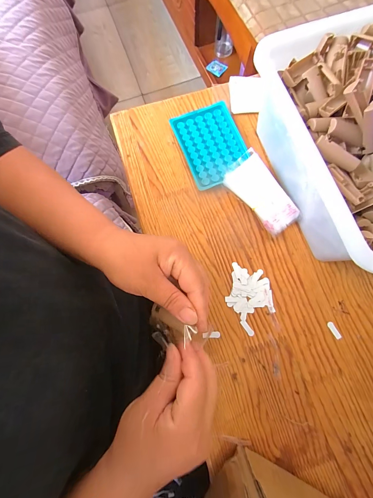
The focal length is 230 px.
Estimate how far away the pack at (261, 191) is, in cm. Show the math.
Endpoints: (235, 162), (288, 225)
True size ≈ 11.8 cm
Apparent size = √((288 − 235)² + (225 − 162)²) = 82 px
Distance = focal length × true size ÷ apparent size = 230 × 11.8 ÷ 82 = 33.1 cm
